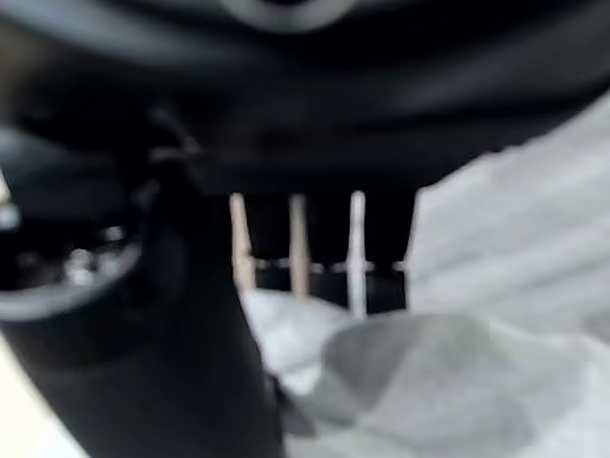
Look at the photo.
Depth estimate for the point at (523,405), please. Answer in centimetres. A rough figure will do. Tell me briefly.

The distance from the camera to the point at (523,405) is 11 centimetres.

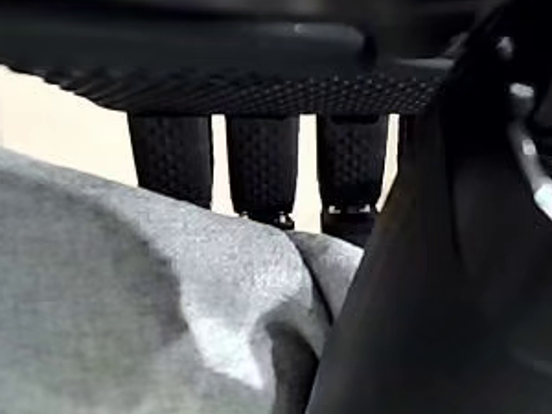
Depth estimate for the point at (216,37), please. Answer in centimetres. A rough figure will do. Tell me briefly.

The distance from the camera to the point at (216,37) is 6 centimetres.

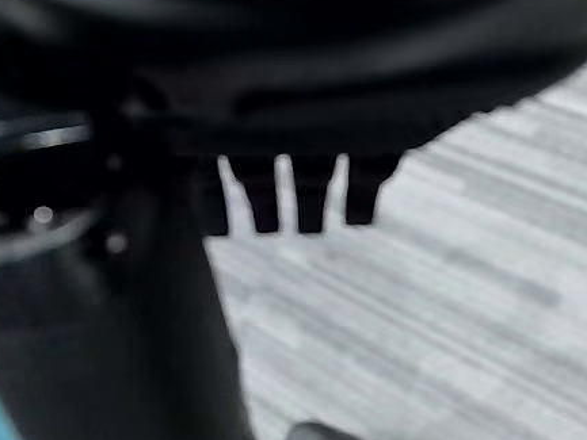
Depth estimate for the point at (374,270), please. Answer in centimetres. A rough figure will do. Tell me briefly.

The distance from the camera to the point at (374,270) is 57 centimetres.

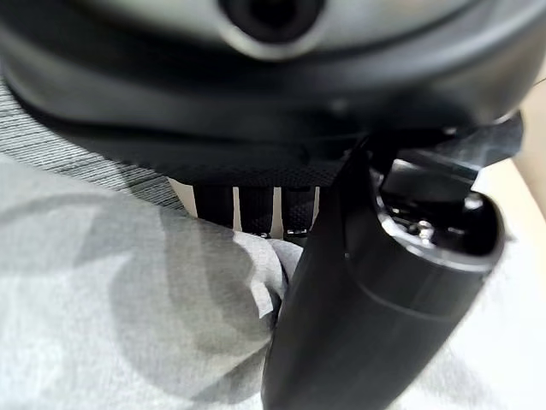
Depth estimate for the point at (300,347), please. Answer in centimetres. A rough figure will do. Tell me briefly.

The distance from the camera to the point at (300,347) is 7 centimetres.

